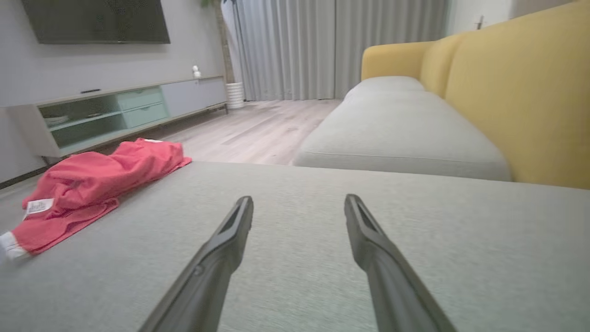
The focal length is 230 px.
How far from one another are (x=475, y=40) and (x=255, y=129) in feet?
5.750

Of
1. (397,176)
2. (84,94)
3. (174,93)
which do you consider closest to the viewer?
(397,176)

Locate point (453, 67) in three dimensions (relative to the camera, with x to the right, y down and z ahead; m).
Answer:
(0.857, -0.637, 1.205)

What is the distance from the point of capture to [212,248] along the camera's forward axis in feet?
0.259

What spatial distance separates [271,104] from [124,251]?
3620mm

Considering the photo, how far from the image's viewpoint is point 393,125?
722mm

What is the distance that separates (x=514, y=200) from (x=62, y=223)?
64.6 centimetres

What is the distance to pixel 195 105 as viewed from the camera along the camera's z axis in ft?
8.516

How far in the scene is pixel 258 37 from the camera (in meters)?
3.465

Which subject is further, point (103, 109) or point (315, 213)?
point (103, 109)

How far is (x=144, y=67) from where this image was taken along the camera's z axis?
7.519 ft

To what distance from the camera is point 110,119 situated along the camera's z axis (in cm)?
187.8

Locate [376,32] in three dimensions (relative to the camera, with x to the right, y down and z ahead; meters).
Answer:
(1.116, -2.095, 3.084)

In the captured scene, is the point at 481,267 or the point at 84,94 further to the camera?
the point at 84,94

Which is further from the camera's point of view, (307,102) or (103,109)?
(307,102)

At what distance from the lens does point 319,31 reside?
3.251m

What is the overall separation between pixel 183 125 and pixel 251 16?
6.666 ft

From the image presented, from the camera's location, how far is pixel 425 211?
0.289m

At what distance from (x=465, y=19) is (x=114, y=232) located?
2.942 m

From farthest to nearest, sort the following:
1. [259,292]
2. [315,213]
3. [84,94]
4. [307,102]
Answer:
[307,102] → [84,94] → [315,213] → [259,292]

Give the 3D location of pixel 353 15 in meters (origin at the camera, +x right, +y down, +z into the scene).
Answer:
(0.795, -2.320, 3.065)

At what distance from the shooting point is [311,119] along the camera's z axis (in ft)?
8.089

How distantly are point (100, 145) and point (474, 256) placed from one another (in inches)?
92.71
